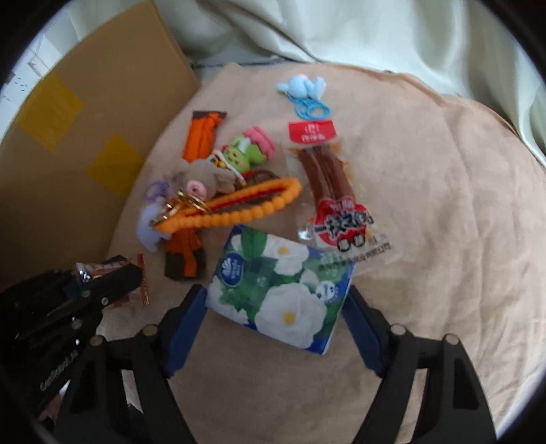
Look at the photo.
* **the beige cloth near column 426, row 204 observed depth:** 0.121 metres
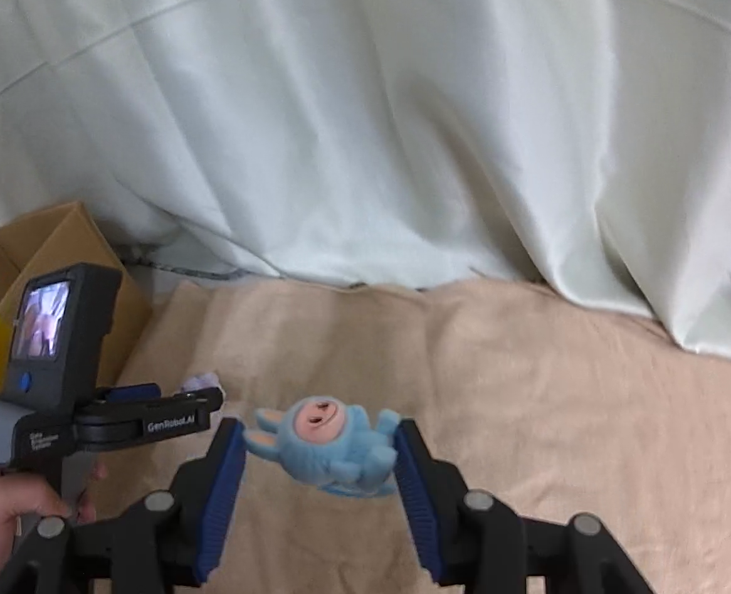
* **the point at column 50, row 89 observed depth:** 0.222 metres
